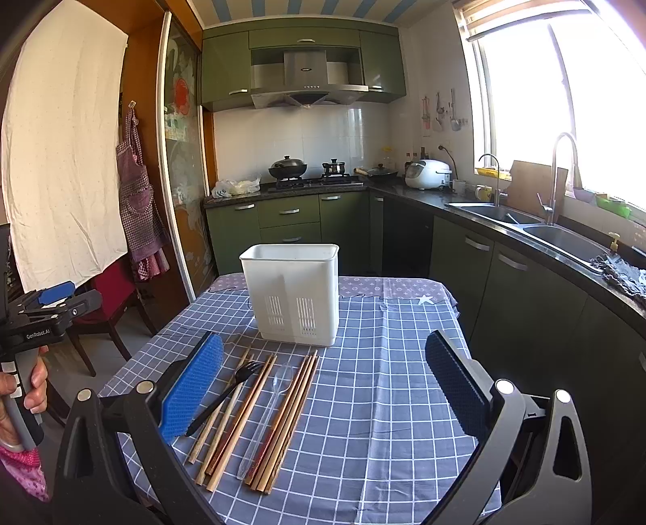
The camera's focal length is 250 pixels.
Operator: Depth reading at the surface at (x=245, y=152)? Report lengths in m. Round it. Number only.
Robot: 2.08
Operator: depth check: the surface at (x=340, y=335) vs the surface at (x=122, y=360), which is farther
Robot: surface at (x=122, y=360)
Operator: How far into the scene is the surface at (x=419, y=203), counting from the camera? Report lengths in m. Round it. Number only.
Robot: 1.17
Operator: Calculate the distance from the surface at (x=122, y=360) to the surface at (x=422, y=283). Report lengths in m. Round it. Number only.
Robot: 1.83
Operator: Report the depth value at the surface at (x=210, y=398). Report lengths in m. Round it. Number only.
Robot: 0.30
Operator: Checking: how far is the surface at (x=334, y=152) from my camera right now? Report lengths in m. Round it. Number only.
Robot: 2.22
Operator: How far does the camera sit from the surface at (x=422, y=283)? Report lengths in m. Round it. Number only.
Robot: 0.57
Operator: Estimate how far the surface at (x=340, y=335) lies from the surface at (x=245, y=152) in the physical scene. Report lengths in m. Round it. Number only.
Robot: 2.17
